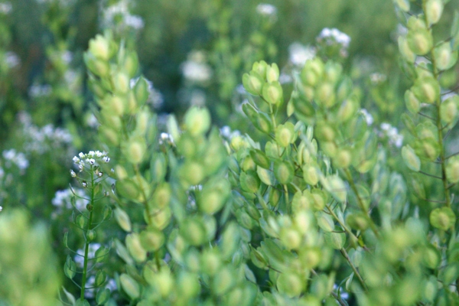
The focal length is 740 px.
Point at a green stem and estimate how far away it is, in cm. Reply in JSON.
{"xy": [86, 238], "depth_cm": 36.2}
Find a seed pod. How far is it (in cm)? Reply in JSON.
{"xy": [197, 121], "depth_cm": 27.6}
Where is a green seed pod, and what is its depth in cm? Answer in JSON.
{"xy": [135, 248], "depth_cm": 28.5}
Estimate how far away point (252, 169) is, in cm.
34.3
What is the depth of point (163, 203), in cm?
27.9
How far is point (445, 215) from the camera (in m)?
0.321
